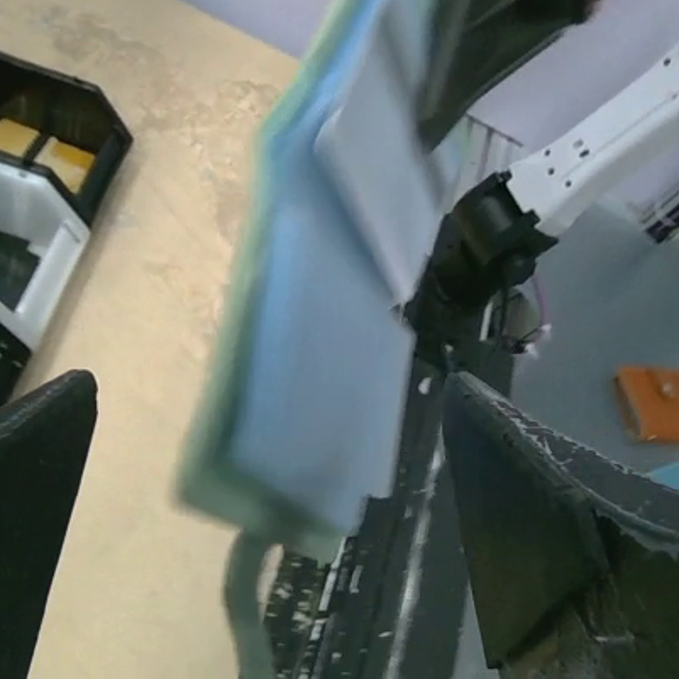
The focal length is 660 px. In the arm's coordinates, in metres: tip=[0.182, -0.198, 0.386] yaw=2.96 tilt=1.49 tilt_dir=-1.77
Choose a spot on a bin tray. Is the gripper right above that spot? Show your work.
Bin tray: pixel (65, 264)
Where the gripper would land: (270, 389)
Error right in the image ~ -0.088 m
Error up in the image ~ 0.264 m
Image right, in the arm's axes = (cos(yaw), sin(yaw)) = (cos(2.96), sin(2.96)) = (-0.984, 0.181)
Image up, in the arm's axes = (-sin(yaw), cos(yaw)) = (-0.181, -0.984)
Move = error right * image right + error up * image up = -0.088 * (-0.984, 0.181) + 0.264 * (-0.181, -0.984) = (0.039, -0.276) m
Target = tip + move = (0.182, -0.198) + (0.039, -0.276) = (0.221, -0.474) m
Distance to move = sqrt(0.039**2 + (-0.276)**2) = 0.279 m
Lined up (within 0.02 m)? 0.279 >= 0.02, so no
